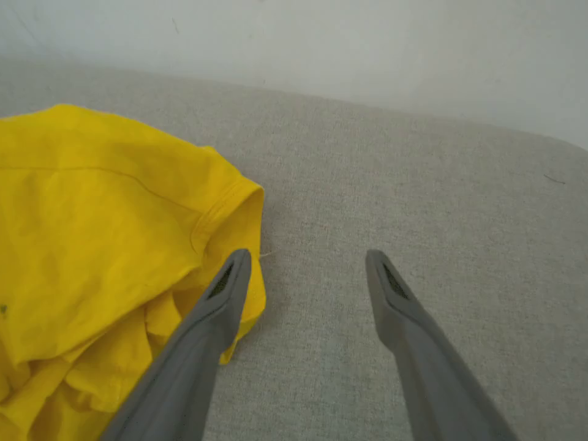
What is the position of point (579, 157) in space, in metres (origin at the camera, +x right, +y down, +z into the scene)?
(0.309, -0.068, 0.305)

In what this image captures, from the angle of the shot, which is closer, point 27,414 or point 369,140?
point 27,414

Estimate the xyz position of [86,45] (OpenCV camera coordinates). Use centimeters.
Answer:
(-33.0, -27.9, 48.0)

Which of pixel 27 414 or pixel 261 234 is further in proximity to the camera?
pixel 261 234

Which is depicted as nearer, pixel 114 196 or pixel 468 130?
pixel 114 196

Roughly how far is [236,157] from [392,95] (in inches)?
11.37

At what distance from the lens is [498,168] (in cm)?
27.6

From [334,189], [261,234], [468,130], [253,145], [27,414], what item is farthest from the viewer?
[468,130]

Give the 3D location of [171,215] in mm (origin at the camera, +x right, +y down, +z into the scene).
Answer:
(-63, -3, 159)

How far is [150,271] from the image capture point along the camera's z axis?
5.43 inches

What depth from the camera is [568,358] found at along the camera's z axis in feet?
0.588

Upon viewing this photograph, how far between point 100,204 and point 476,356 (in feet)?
0.725

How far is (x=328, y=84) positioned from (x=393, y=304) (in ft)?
1.396

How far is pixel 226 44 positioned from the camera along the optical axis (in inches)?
16.82

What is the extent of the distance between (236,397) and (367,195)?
0.167m

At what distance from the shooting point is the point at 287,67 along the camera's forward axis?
1.429ft

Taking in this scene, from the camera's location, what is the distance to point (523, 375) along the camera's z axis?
172 mm

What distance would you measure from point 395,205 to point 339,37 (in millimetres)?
270

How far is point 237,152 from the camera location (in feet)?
0.867

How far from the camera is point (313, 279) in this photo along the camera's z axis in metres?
0.198

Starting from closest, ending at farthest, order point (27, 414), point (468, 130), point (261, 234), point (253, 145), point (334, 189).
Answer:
point (27, 414)
point (261, 234)
point (334, 189)
point (253, 145)
point (468, 130)

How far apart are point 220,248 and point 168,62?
0.420 m

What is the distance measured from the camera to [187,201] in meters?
0.171
